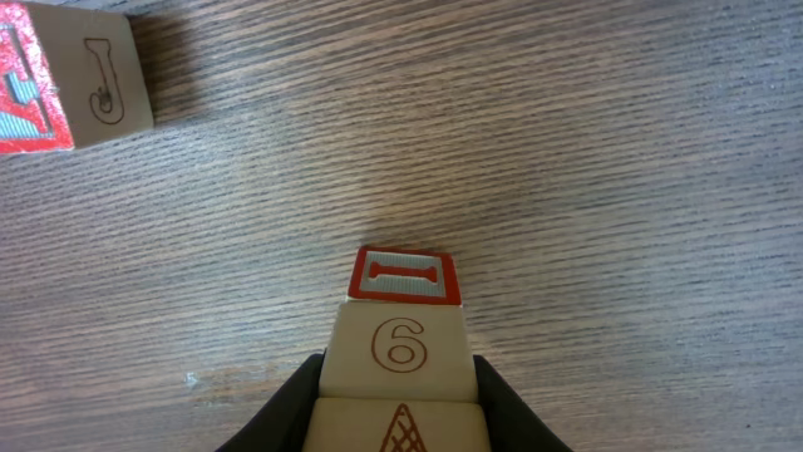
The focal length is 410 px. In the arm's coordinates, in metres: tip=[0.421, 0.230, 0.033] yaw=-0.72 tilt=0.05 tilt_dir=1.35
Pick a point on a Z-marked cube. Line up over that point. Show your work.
Z-marked cube: pixel (355, 426)
Going straight down, the gripper lands at: (401, 279)
Offset right in the picture ≈ -0.007 m
Offset up in the picture ≈ 0.010 m, after correcting for the viewing angle (in raw pixels, the point is below the landing spot)
Picture right, in the arm's axes = (cos(yaw), sin(yaw)) = (cos(-0.72), sin(-0.72)) = (0.752, -0.659)
Picture up, in the arm's axes = (-sin(yaw), cos(yaw)) = (0.659, 0.752)
Move = offset right × picture right + offset up × picture up = -0.007 × (0.752, -0.659) + 0.010 × (0.659, 0.752) = (0.001, 0.012) m
Goal = tip + move = (0.421, 0.230) + (0.001, 0.012) = (0.422, 0.242) m
Distance to move = √(0.001² + 0.012²) = 0.012 m
Lined up before moving (within 0.02 m)? 0.012 < 0.02, so yes
